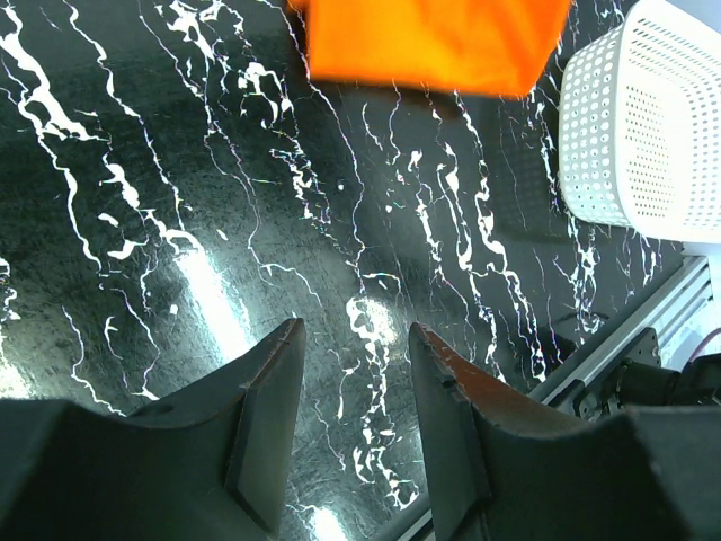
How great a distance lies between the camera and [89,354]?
26.4 centimetres

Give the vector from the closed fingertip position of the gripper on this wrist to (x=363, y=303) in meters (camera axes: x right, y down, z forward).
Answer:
(0.003, 0.005, 0.218)

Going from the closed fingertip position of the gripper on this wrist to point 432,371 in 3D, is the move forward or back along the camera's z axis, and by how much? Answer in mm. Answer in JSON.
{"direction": "back", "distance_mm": 39}

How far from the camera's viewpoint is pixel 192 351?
0.296 metres

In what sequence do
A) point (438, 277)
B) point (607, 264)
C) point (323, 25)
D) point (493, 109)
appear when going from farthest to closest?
point (607, 264)
point (493, 109)
point (438, 277)
point (323, 25)

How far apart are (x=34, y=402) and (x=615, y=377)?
0.647 m

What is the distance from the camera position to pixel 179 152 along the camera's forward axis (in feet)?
0.942

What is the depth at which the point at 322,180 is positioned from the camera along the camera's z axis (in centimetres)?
34.3

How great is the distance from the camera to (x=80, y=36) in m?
0.256

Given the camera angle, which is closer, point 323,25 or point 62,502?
point 62,502

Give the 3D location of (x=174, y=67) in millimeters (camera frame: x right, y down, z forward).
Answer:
(-122, -135, 283)

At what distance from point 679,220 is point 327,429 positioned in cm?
60.3

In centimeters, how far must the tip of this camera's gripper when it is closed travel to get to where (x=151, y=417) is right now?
8.9

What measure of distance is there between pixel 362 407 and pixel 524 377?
0.695 ft

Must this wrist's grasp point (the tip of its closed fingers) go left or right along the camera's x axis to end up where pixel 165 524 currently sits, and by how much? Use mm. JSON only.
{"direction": "left", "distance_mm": 23}

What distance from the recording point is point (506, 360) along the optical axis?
46.7 cm

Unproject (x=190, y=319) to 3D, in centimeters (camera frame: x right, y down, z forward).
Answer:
(-11.5, 3.0, 29.5)

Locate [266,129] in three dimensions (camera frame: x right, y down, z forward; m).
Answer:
(-0.069, -0.106, 0.318)

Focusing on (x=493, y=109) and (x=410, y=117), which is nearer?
(x=410, y=117)

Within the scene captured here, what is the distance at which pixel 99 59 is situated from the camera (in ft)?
0.857

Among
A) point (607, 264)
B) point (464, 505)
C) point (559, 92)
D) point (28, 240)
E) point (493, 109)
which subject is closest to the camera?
point (464, 505)

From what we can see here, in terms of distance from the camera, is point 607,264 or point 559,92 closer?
point 559,92

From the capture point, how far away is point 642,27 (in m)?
0.461

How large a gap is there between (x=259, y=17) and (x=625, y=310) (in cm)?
56.9

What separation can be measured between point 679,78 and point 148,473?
755 mm

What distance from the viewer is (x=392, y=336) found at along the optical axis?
0.385 metres

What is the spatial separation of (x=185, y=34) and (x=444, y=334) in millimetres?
318
